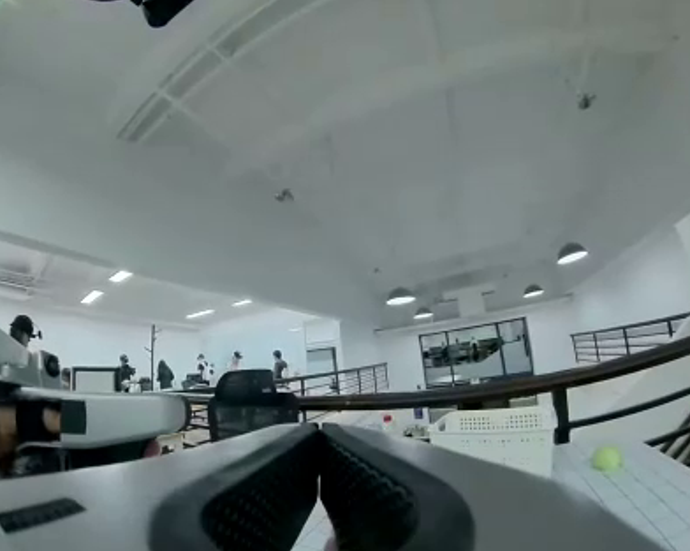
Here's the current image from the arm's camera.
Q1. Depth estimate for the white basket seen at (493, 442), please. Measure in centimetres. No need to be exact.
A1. 60

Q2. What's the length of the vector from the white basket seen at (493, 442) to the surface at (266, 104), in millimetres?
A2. 2968

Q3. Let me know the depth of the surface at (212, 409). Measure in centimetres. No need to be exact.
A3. 117

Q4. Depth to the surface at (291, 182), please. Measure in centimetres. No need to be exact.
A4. 345

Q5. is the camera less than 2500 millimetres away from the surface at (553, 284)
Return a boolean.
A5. False

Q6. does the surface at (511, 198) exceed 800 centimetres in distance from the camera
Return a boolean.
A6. False

